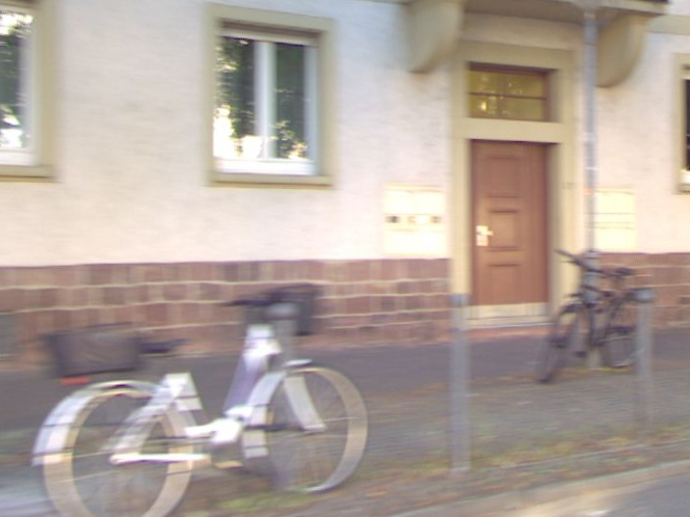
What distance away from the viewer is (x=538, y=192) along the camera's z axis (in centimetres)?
1276

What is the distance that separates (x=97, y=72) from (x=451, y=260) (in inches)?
174

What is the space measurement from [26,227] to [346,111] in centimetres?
359

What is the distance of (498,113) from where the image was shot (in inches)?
492

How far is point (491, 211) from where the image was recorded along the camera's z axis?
12522mm

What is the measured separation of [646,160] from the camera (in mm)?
13064

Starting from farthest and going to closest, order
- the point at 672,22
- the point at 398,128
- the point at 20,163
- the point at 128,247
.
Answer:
the point at 672,22 → the point at 398,128 → the point at 128,247 → the point at 20,163

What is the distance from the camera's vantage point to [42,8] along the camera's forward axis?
9.79 m

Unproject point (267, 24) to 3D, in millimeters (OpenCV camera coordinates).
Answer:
(-814, -2424, 11074)

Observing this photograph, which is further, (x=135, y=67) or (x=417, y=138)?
(x=417, y=138)

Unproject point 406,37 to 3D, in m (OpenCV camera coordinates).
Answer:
(0.71, -2.44, 11.70)

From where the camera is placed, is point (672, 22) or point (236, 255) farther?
point (672, 22)

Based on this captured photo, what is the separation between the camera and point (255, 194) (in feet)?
35.8

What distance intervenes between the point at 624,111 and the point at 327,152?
4.15m

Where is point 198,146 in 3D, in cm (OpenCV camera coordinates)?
(-147, -110, 1063)

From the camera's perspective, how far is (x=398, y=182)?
11.7m

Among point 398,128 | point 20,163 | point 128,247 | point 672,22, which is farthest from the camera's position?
point 672,22

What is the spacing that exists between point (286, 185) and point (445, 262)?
2.14 metres

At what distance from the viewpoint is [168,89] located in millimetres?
10447

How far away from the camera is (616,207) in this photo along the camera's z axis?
12895mm

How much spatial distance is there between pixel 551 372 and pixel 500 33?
485cm

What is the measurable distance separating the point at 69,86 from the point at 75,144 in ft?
1.75

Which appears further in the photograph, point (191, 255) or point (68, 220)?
point (191, 255)
